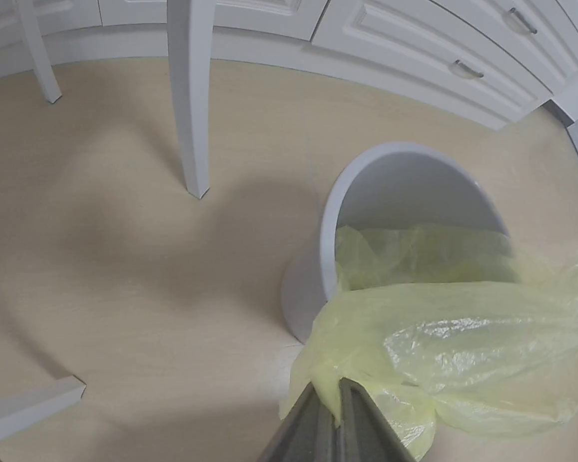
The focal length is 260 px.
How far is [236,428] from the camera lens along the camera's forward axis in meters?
0.299

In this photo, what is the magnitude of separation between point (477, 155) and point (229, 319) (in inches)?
32.29

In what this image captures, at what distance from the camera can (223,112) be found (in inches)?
18.19

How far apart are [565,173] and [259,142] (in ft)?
5.826

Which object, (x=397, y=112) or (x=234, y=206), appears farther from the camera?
(x=397, y=112)

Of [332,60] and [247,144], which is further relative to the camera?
[332,60]

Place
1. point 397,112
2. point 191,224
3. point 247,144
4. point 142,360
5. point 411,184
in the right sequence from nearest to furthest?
1. point 411,184
2. point 142,360
3. point 191,224
4. point 247,144
5. point 397,112

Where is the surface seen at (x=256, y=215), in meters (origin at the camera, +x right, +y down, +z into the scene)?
(-0.052, -0.025, 0.412)

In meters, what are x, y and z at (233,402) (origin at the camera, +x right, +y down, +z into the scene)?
(-0.084, 0.230, 0.311)

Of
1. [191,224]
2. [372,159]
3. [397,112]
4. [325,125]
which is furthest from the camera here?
[397,112]

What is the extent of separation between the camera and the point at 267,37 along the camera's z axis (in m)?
0.458

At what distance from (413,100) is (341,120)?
0.295 metres

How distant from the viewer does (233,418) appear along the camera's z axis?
0.303m

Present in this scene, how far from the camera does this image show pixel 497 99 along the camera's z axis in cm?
59.1

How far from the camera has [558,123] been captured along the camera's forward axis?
1.292m

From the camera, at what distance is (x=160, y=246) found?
0.360 m

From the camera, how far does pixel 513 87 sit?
531mm

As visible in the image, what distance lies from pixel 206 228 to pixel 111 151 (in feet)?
0.698

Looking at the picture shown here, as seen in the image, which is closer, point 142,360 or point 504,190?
point 142,360

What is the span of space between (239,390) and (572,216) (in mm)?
1629

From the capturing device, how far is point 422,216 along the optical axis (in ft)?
0.913

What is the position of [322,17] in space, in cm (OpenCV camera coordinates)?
(4.7, -40.5, 40.9)

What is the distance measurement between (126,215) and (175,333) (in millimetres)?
184
